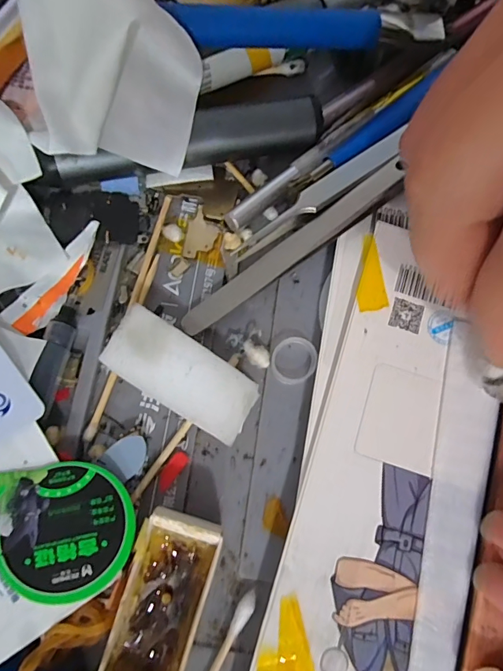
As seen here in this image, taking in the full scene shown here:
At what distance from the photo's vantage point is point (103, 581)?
10.8cm

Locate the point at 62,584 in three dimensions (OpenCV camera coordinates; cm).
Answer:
(-5.2, 6.9, 10.6)

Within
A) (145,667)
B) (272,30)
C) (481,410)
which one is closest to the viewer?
(145,667)

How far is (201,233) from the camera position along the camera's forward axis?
15.7 cm

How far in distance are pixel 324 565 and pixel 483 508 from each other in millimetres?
50

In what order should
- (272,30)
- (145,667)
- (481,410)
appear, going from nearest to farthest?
(145,667), (481,410), (272,30)

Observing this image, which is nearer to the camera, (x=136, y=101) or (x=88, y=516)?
(x=88, y=516)

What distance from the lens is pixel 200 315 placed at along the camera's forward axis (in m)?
0.14

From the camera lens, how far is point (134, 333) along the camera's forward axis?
0.12 m

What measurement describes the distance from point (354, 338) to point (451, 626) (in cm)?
8.8

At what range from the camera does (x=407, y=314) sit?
0.458ft

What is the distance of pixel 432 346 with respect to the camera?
13.7 centimetres

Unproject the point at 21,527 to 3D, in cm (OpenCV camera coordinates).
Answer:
(-6.5, 5.5, 11.0)

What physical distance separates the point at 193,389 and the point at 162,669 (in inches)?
3.00

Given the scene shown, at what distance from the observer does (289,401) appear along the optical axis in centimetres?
13.8

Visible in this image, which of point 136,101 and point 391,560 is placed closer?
point 391,560

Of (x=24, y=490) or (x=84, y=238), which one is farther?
(x=84, y=238)

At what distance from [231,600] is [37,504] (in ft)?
0.21

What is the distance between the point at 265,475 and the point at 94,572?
2.24 inches

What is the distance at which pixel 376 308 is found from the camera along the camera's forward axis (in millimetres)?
139

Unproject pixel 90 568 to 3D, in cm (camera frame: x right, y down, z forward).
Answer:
(-4.5, 6.6, 10.8)

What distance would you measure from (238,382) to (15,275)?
8.4 cm

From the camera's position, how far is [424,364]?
135 millimetres
